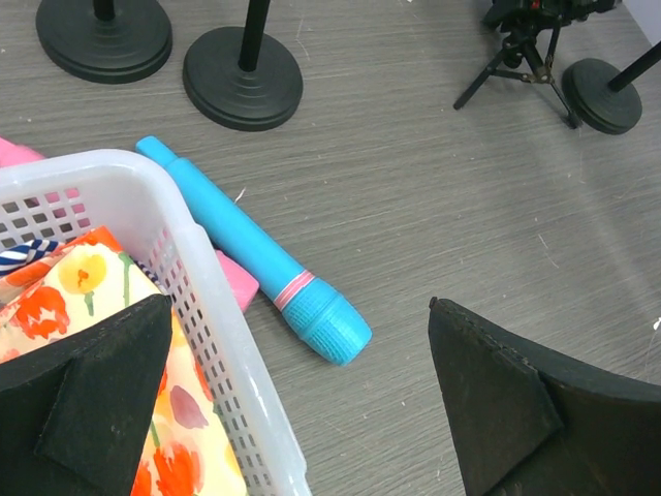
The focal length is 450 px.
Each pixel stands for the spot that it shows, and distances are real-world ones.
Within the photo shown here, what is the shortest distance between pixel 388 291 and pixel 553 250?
197mm

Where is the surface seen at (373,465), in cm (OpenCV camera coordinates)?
(3.1, 16.0, 32.9)

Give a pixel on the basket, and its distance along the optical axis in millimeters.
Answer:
[180, 221], 242 millimeters

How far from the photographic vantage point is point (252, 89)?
0.398 m

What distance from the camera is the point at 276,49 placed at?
42.7 centimetres

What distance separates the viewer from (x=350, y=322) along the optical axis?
1.043ft

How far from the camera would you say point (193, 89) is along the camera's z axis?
0.384 meters

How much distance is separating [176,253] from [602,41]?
2.226 ft

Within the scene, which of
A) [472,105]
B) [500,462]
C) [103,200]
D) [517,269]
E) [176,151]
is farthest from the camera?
[472,105]

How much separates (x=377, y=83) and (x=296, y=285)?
0.265 meters

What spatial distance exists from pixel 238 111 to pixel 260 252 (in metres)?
0.142

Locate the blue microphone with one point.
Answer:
(246, 243)

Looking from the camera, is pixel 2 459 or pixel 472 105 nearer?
pixel 2 459

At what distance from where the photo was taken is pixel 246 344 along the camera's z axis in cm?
22.8

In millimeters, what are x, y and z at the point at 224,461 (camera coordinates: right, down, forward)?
(-54, 109, 225)

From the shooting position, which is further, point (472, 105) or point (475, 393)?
point (472, 105)

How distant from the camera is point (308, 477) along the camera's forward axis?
1.023 feet

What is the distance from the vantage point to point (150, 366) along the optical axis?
0.410ft

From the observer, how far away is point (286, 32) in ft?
1.515
